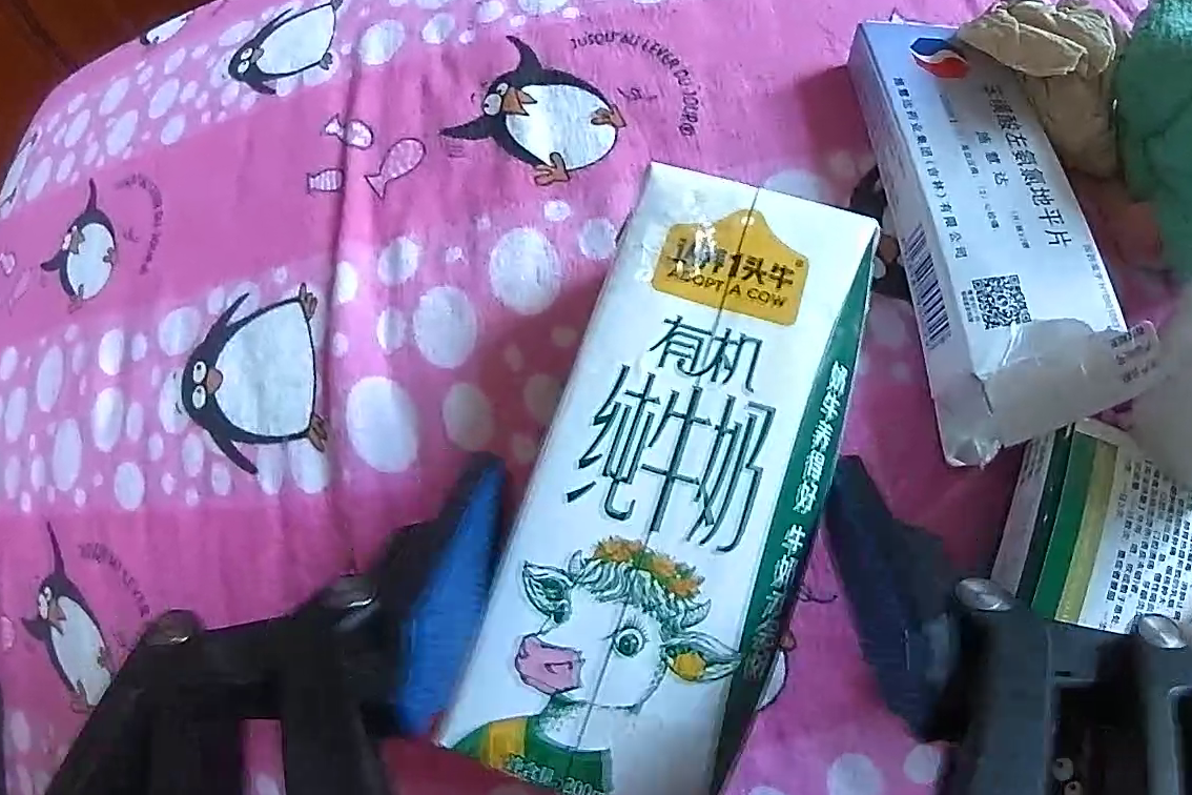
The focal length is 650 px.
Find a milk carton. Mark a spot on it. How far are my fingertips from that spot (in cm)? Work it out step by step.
Where the fingertips would meet: at (663, 484), depth ≈ 13.1 cm
Milk carton: at (664, 488), depth ≈ 10.1 cm
Ahead = object depth - fingertip depth = 10.1 - 13.1 = -3.0 cm
Right of the fingertips ≈ 0.0 cm
Down from the fingertips ≈ -0.7 cm
Straight-line distance = √(ahead² + right² + down²) = √((-3.0)² + 0.0² + (-0.7)²) = 3.1 cm
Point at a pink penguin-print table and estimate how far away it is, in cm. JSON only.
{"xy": [272, 215], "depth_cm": 17.3}
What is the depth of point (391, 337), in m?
0.155
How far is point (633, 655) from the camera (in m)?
0.091
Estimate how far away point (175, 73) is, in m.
0.209
